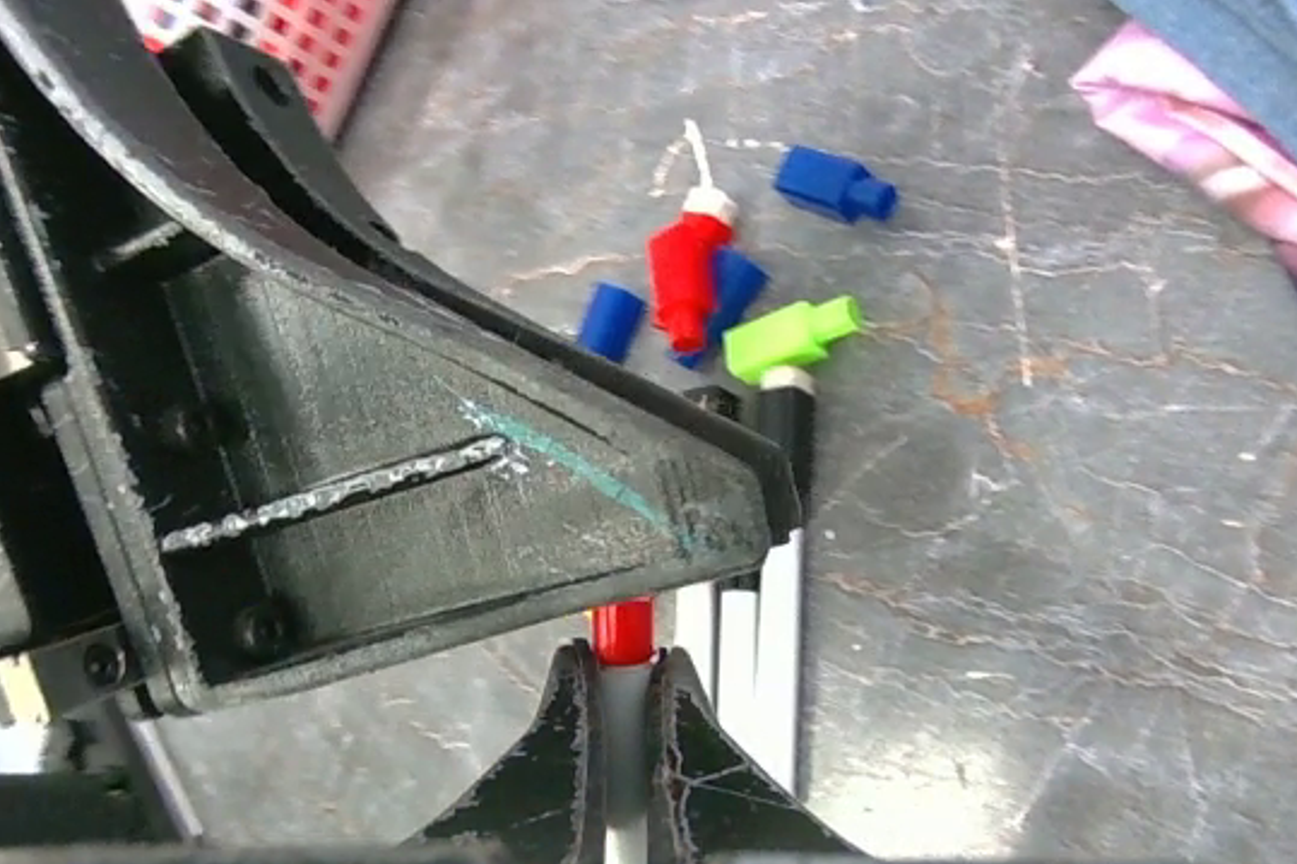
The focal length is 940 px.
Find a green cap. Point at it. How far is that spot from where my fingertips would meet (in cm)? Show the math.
Where the fingertips would meet: at (632, 677), depth ~ 14.9 cm
Green cap: at (790, 340), depth ~ 23.8 cm
Ahead = object depth - fingertip depth = 23.8 - 14.9 = 8.9 cm
Right of the fingertips ~ 3.9 cm
Down from the fingertips ~ -7.5 cm
Straight-line distance = sqrt(ahead**2 + right**2 + down**2) = sqrt(8.9**2 + 3.9**2 + (-7.5)**2) = 12.3 cm
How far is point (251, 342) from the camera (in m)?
0.13
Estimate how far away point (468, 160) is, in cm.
35.8
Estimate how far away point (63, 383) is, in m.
0.12
